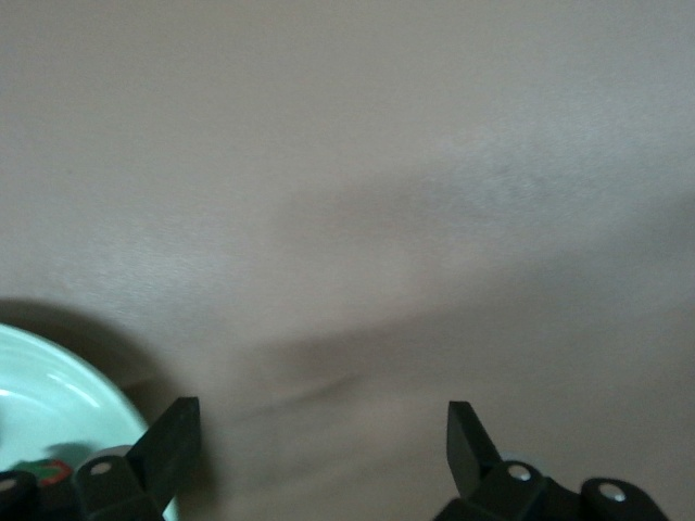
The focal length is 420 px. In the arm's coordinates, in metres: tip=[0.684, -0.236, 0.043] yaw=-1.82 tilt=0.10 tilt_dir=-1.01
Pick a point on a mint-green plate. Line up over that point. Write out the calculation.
Mint-green plate: at (63, 411)
Spot straight below the gripper: (324, 388)
Offset right in the picture ≈ -0.121 m
Offset up in the picture ≈ -0.005 m
Picture right, in the arm's axes = (cos(yaw), sin(yaw)) = (cos(-1.82), sin(-1.82)) = (-0.247, -0.969)
Picture up, in the arm's axes = (-sin(yaw), cos(yaw)) = (0.969, -0.247)
Move = offset right × picture right + offset up × picture up = -0.121 × (-0.247, -0.969) + (-0.005) × (0.969, -0.247) = (0.025, 0.118) m
Target = tip + move = (0.684, -0.236) + (0.025, 0.118) = (0.709, -0.118) m
Distance to move = √(0.025² + 0.118²) = 0.121 m
Already lined up (within 0.02 m)? 0.121 ≥ 0.02, so no
